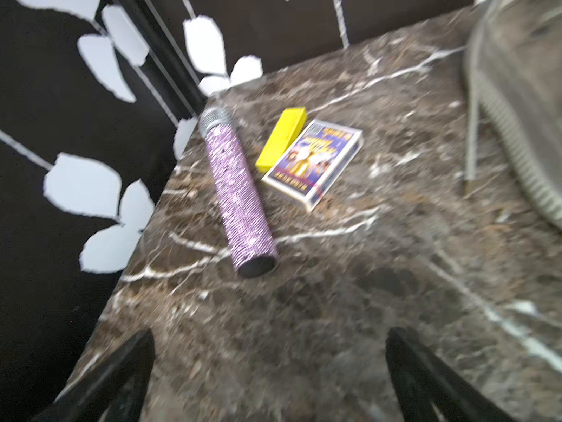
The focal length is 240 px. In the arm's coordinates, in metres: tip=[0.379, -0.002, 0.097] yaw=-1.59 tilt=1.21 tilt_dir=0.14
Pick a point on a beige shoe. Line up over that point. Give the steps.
Beige shoe: at (537, 53)
Spot straight below the gripper: (314, 369)
Gap right in the image ≈ 0.178 m
Gap up in the image ≈ 0.141 m
Image right, in the arm's axes = (cos(yaw), sin(yaw)) = (cos(-1.59), sin(-1.59)) = (-0.019, -1.000)
Image up, in the arm's axes = (-sin(yaw), cos(yaw)) = (1.000, -0.019)
Move = gap right × image right + gap up × image up = 0.178 × (-0.019, -1.000) + 0.141 × (1.000, -0.019) = (0.138, -0.181) m
Goal = tip + move = (0.379, -0.002) + (0.138, -0.181) = (0.517, -0.183) m
Distance to move = √(0.138² + (-0.181)²) = 0.228 m
Lined up to begin with (within 0.02 m)? 0.228 ≥ 0.02, so no
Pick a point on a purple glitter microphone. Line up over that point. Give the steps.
Purple glitter microphone: at (247, 230)
Spot straight below the gripper: (314, 369)
Gap right in the image ≈ -0.036 m
Gap up in the image ≈ 0.087 m
Image right, in the arm's axes = (cos(yaw), sin(yaw)) = (cos(-1.59), sin(-1.59)) = (-0.019, -1.000)
Image up, in the arm's axes = (-sin(yaw), cos(yaw)) = (1.000, -0.019)
Move = gap right × image right + gap up × image up = -0.036 × (-0.019, -1.000) + 0.087 × (1.000, -0.019) = (0.088, 0.034) m
Goal = tip + move = (0.379, -0.002) + (0.088, 0.034) = (0.467, 0.032) m
Distance to move = √(0.088² + 0.034²) = 0.094 m
Lined up to begin with (within 0.02 m)? 0.094 ≥ 0.02, so no
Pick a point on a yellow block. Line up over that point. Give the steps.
Yellow block: at (292, 120)
Spot straight below the gripper: (314, 369)
Gap right in the image ≈ 0.008 m, ignoring height (the point only appears left of the landing spot because of the viewpoint)
Gap up in the image ≈ 0.237 m
Image right, in the arm's axes = (cos(yaw), sin(yaw)) = (cos(-1.59), sin(-1.59)) = (-0.019, -1.000)
Image up, in the arm's axes = (-sin(yaw), cos(yaw)) = (1.000, -0.019)
Move = gap right × image right + gap up × image up = 0.008 × (-0.019, -1.000) + 0.237 × (1.000, -0.019) = (0.237, -0.013) m
Goal = tip + move = (0.379, -0.002) + (0.237, -0.013) = (0.616, -0.015) m
Distance to move = √(0.237² + (-0.013)²) = 0.237 m
Lined up to begin with (within 0.02 m)? 0.237 ≥ 0.02, so no
